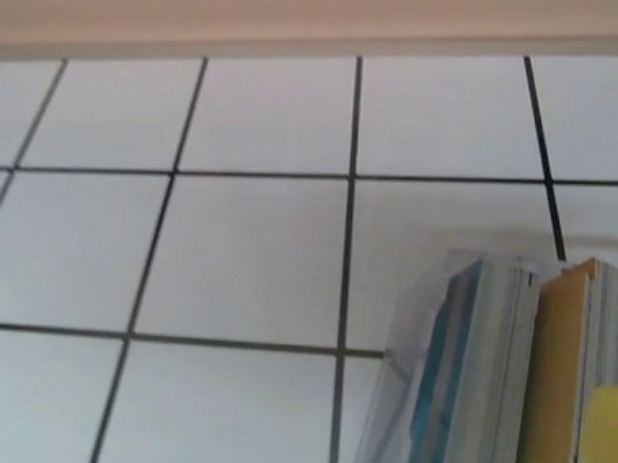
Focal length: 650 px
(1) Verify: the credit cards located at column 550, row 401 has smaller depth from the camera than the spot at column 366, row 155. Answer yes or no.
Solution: Yes
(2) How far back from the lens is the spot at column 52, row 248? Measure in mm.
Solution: 333 millimeters
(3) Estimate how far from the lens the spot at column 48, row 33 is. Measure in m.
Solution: 0.439 meters
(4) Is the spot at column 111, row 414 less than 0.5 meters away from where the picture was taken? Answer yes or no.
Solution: Yes
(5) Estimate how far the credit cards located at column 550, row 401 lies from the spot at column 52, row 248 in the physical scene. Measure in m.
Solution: 0.248 meters
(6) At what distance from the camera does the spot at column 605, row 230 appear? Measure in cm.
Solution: 31.8 centimeters
